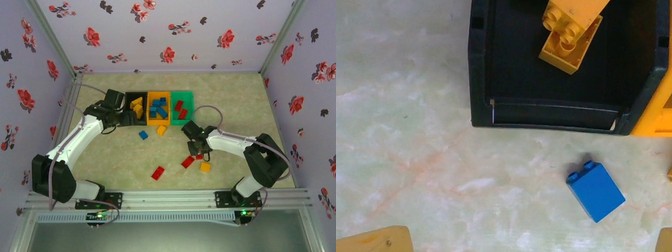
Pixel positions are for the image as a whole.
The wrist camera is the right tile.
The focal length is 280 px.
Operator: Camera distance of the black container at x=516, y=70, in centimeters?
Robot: 23.5cm
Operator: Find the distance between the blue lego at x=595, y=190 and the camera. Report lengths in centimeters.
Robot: 23.0cm
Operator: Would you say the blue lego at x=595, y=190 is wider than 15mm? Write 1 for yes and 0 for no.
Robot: 1
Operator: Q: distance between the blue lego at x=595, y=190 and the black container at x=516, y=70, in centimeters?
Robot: 11.8cm
